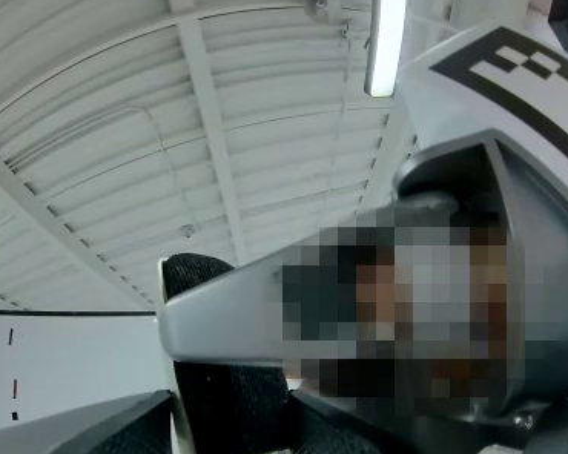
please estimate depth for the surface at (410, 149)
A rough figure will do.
2.5 m
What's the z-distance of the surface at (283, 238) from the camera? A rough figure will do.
3.0 m
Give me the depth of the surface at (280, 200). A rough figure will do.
2.5 m
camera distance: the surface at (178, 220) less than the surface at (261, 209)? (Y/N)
Y
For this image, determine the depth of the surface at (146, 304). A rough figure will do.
2.9 m
